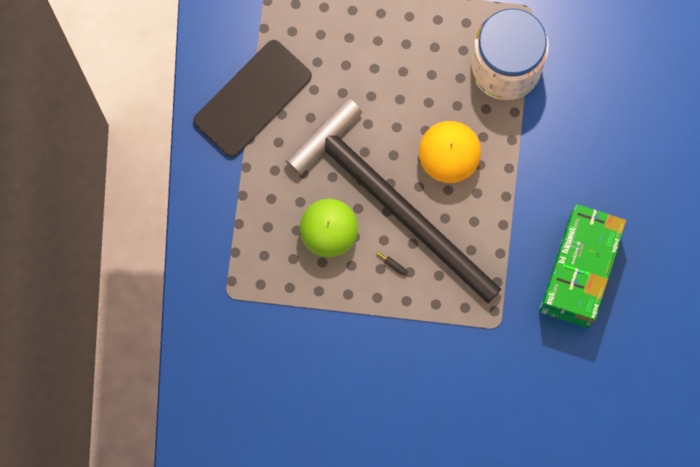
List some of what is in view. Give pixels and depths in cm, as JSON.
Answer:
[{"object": "box", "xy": [582, 265], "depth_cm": 243.0}, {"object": "jar", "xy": [509, 54], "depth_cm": 243.0}]

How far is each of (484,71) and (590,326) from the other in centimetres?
33.5

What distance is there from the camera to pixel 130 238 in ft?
11.005

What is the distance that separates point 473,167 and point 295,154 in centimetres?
22.0

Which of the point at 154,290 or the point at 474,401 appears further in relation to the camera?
the point at 154,290

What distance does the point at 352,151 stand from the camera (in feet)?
8.223

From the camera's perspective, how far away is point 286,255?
2503 mm

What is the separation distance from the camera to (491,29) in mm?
2436

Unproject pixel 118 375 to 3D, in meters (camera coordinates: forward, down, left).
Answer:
(3.311, 0.231, 0.378)

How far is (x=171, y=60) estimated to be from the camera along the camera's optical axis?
3412mm

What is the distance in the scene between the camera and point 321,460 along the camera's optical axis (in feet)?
8.061

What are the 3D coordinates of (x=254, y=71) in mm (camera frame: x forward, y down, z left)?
(2539, -202, 120)

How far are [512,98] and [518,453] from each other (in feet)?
1.441

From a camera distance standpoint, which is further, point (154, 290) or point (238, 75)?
point (154, 290)

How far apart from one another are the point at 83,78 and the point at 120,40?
358 mm

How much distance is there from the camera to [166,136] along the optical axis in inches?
133.36

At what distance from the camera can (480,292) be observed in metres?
2.472
